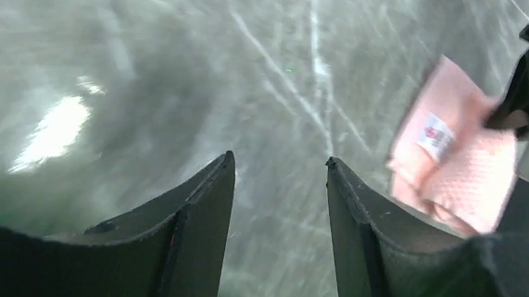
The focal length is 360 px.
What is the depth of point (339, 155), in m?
0.284
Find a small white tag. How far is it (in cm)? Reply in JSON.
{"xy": [437, 137], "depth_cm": 33.0}
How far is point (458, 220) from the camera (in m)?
0.295
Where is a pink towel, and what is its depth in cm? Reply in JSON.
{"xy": [451, 165], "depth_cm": 31.3}
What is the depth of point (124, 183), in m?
0.217
